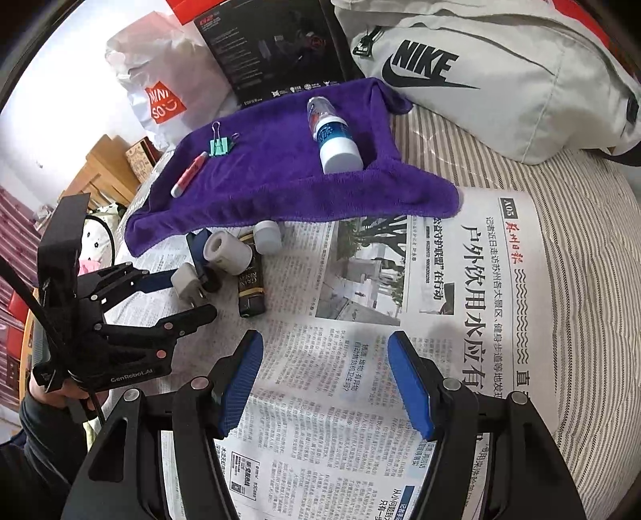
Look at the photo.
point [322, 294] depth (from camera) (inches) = 7
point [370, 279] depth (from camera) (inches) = 7
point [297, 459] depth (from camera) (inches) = 5
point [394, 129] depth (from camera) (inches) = 10
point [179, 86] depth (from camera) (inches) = 11
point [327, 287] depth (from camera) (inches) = 7
